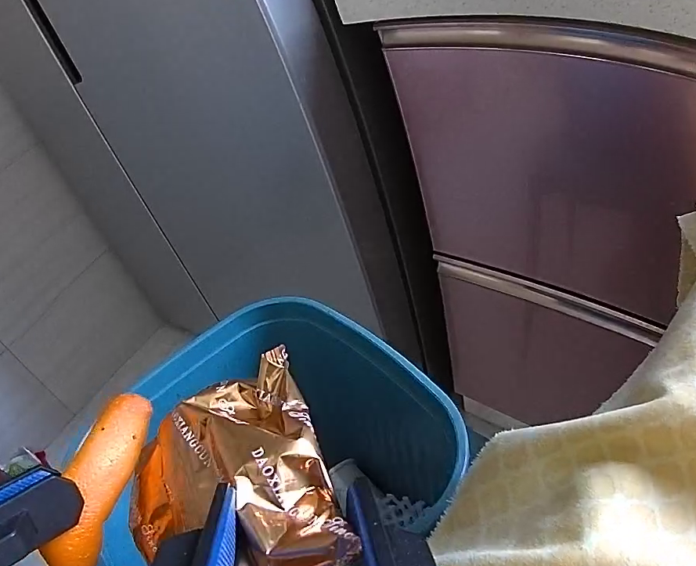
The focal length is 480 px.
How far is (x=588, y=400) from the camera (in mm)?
631

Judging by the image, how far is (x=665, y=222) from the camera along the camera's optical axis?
0.400 m

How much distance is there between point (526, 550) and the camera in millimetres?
107

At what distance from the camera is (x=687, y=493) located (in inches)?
4.04

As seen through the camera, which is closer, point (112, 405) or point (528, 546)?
point (528, 546)

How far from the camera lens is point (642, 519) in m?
0.103

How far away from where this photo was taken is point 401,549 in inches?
3.34

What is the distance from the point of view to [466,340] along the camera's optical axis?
73.3cm

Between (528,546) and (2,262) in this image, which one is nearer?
(528,546)

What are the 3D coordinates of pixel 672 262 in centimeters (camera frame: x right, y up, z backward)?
(33.5, 3.9, -41.8)

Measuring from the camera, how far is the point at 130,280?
4.304ft

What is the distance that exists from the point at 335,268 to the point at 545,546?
0.568m

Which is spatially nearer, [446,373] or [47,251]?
[446,373]

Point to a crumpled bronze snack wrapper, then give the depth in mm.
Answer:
[261,465], 119 mm

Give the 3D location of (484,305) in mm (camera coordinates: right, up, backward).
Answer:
(191, -27, -658)

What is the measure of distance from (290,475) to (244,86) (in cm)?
48.9

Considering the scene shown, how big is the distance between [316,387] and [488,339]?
443 mm

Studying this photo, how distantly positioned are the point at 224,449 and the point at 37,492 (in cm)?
6.1

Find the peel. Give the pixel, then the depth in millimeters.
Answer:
(98, 479), 135 millimeters
